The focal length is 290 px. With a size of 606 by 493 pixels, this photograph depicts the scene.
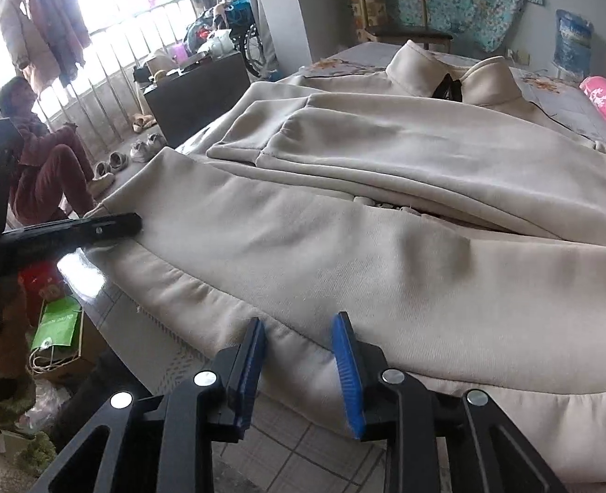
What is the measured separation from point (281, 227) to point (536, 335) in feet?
0.51

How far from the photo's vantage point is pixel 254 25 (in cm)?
159.8

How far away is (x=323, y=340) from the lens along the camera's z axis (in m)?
0.12

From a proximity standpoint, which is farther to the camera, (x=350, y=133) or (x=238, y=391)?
(x=350, y=133)

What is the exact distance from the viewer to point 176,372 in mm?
136

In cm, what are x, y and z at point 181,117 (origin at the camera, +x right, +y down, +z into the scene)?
(-65.9, -71.2, 135.5)

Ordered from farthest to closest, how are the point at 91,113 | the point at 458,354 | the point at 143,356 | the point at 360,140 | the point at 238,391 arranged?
the point at 91,113 > the point at 360,140 > the point at 143,356 > the point at 458,354 > the point at 238,391

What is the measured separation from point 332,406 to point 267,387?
30 mm

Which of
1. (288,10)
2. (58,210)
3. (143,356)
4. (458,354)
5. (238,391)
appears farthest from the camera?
(288,10)

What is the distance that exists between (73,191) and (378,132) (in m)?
1.44

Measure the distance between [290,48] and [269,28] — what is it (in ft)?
0.79

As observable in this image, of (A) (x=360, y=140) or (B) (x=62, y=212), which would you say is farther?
(B) (x=62, y=212)

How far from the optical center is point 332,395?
0.333 ft

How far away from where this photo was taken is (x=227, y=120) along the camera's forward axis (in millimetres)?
290

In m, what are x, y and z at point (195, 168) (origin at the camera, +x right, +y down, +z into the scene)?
(-0.095, -0.071, 0.239)

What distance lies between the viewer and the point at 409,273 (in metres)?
0.13

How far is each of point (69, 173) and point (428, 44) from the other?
6.732ft

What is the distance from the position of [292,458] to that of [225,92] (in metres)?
1.64

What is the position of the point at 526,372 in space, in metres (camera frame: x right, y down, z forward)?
(0.100, 0.054, 0.089)

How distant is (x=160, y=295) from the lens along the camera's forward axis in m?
0.15

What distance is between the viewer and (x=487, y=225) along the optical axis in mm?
149

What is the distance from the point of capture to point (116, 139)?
1979 mm

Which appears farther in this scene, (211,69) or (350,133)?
(211,69)
